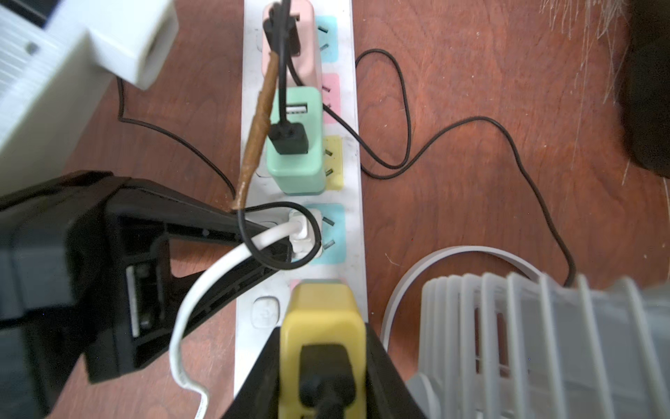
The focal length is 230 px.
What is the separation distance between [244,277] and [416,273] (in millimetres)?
108

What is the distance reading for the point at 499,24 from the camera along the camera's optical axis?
19.7 centimetres

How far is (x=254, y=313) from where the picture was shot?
5.59 inches

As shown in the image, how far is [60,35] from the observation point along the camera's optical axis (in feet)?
0.23

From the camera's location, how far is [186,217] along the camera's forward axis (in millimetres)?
101

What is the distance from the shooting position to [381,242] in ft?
0.56

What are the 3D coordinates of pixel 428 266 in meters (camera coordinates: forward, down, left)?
(0.166, 0.039, -0.072)

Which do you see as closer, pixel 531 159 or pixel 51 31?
pixel 51 31

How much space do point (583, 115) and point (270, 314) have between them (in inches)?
10.69

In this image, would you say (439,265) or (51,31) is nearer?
(51,31)

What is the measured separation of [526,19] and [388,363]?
274 millimetres

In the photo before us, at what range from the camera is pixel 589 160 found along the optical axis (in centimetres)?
17.9

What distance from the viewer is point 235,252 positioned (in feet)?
0.32

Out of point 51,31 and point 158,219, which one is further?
point 158,219

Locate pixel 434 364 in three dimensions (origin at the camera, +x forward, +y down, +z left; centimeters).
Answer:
(8.8, 5.5, -4.0)

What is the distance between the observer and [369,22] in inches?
7.78

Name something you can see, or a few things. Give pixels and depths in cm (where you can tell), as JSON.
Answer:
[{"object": "table", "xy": [471, 91], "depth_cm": 18.8}, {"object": "green adapter", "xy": [293, 170], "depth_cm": 10.0}, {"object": "white power strip", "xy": [262, 290]}]

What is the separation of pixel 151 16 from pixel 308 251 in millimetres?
109
